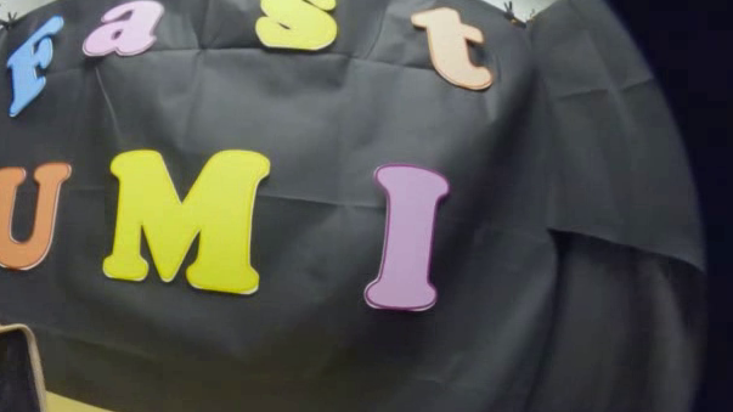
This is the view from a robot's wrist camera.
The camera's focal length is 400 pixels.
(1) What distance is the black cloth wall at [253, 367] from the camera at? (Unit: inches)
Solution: 26.8 in
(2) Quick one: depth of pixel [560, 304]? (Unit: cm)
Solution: 84.9 cm
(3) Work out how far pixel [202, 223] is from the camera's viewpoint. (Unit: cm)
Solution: 72.5 cm
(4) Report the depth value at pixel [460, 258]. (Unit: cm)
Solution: 81.0 cm
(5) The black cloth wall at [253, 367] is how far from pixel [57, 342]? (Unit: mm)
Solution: 524 mm
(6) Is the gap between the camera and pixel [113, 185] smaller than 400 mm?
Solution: nope
